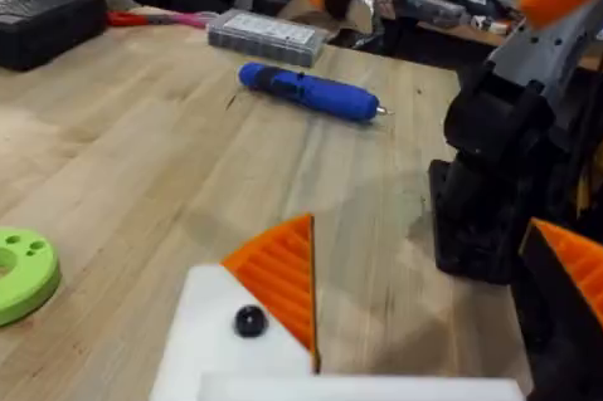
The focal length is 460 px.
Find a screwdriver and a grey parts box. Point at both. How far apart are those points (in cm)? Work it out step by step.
Screwdriver: pixel (309, 92), depth: about 63.7 cm
Grey parts box: pixel (268, 35), depth: about 78.4 cm
Gap across the image: about 15.3 cm
Depth gap = 78.4 - 63.7 = 14.7 cm
Distance = sqrt(gap across the image^2 + depth gap^2) = sqrt(15.3^2 + 14.7^2) = 21.2 cm
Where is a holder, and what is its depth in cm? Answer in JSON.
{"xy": [28, 284], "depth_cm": 31.7}
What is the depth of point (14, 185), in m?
0.429
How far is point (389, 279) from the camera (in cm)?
40.9
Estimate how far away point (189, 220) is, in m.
0.428
